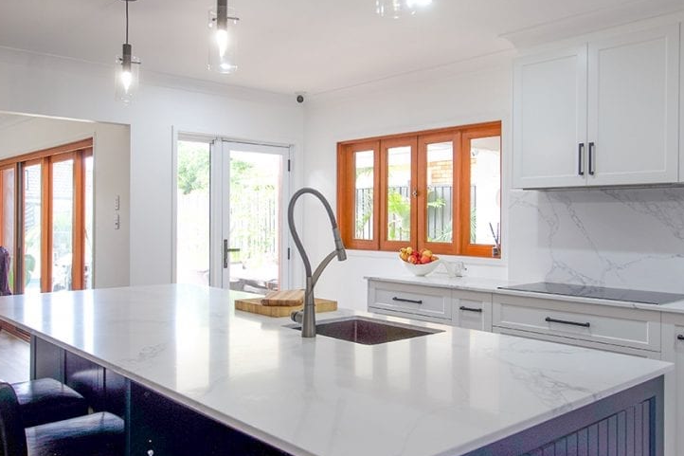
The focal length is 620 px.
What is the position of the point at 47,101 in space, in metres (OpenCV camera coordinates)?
(-2.03, -0.87, 4.27)

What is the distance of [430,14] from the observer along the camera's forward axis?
3.35 m

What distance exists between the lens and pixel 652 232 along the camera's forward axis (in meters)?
3.40

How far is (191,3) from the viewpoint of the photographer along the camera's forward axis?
10.5 ft

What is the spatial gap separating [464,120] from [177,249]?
2.47 m

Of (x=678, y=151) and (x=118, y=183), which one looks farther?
(x=118, y=183)

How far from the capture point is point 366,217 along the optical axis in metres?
5.30

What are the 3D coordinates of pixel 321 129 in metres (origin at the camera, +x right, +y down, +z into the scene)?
(-0.19, -0.90, 5.62)

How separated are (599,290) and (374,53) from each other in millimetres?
2064

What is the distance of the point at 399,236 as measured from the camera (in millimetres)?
5027

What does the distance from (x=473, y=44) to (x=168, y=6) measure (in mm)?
1877

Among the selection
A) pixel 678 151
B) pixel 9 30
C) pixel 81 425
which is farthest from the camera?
pixel 9 30

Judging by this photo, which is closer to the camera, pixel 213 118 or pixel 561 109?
pixel 561 109

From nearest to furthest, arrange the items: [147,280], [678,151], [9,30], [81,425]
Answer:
[81,425], [678,151], [9,30], [147,280]

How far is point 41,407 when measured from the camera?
7.01 feet

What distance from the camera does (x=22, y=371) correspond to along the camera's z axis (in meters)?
5.01

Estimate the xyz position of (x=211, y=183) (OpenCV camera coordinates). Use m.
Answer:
(-1.10, -0.38, 5.24)

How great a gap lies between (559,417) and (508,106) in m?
3.10

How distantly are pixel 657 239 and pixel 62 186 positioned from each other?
5.60 m

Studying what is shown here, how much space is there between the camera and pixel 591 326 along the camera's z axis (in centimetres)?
304

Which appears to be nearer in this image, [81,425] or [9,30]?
[81,425]

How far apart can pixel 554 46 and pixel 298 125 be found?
278cm

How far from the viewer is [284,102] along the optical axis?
18.4 ft
